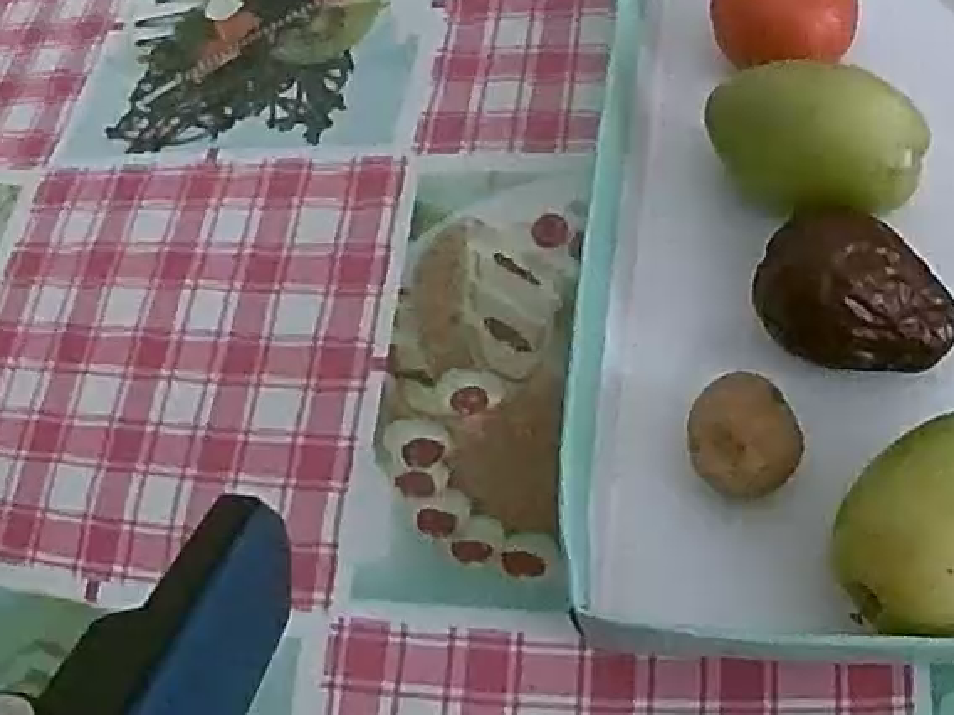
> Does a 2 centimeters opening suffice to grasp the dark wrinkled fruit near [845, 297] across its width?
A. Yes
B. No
B
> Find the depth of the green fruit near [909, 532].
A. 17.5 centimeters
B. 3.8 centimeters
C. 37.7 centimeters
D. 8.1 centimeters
A
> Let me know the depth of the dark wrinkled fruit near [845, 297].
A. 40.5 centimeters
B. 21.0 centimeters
B
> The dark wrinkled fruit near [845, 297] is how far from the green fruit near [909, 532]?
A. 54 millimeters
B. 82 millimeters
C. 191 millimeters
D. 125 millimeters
A
